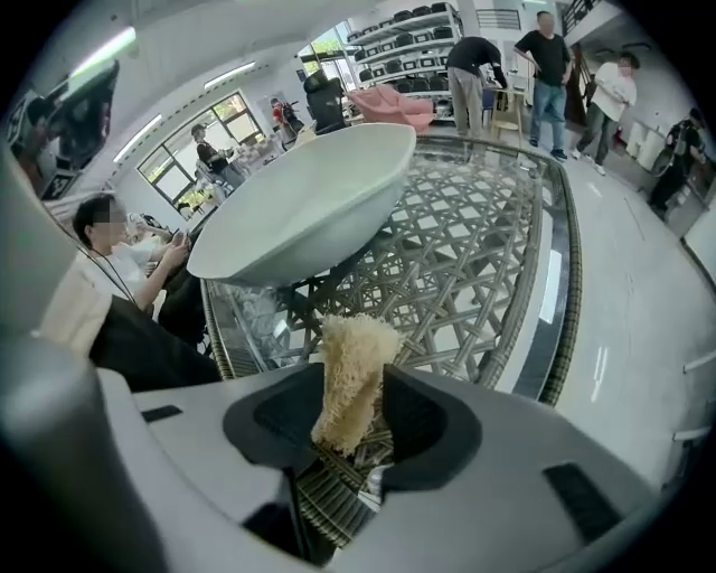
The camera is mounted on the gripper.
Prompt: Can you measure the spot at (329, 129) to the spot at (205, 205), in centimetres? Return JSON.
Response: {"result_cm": 498}

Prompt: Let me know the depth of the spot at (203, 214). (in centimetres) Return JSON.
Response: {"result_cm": 379}

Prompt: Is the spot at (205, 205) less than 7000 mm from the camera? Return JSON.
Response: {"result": true}

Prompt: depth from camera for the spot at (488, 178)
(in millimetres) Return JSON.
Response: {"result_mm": 204}

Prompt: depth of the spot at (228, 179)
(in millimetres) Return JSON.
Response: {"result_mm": 1860}

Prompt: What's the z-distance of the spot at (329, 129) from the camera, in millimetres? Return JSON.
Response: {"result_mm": 1057}

